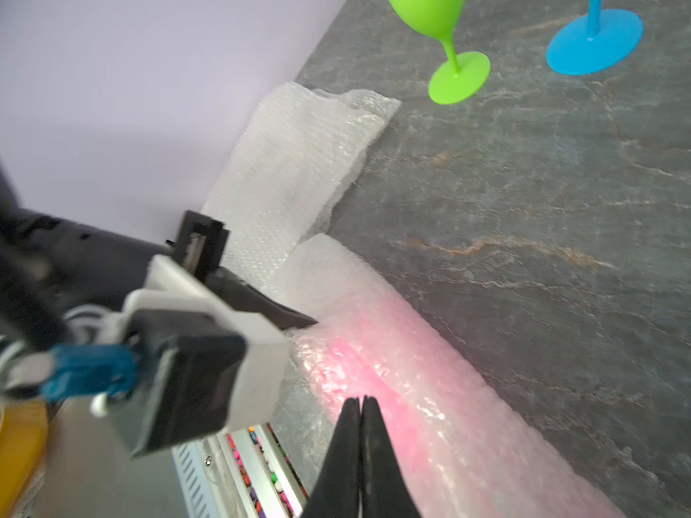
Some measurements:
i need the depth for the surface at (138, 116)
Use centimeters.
51.4 centimeters
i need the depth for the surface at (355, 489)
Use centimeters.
6.7 centimeters
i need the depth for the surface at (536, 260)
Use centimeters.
23.9 centimeters
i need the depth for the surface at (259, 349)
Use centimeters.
10.2 centimeters
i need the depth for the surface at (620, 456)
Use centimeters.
17.7 centimeters
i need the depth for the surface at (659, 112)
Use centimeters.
22.6 centimeters
